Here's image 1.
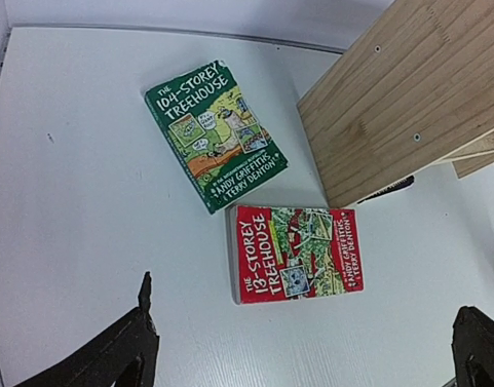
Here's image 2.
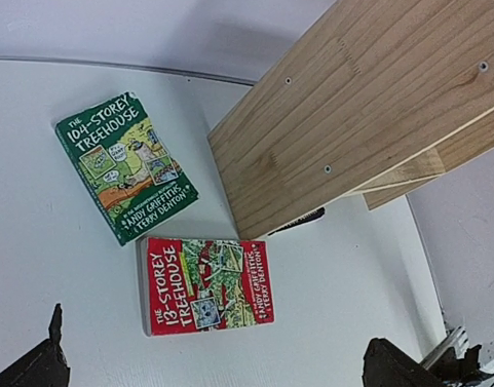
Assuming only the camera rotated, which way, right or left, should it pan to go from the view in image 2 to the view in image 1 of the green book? Left
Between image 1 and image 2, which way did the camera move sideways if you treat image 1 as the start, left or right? Right
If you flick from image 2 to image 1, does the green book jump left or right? Right
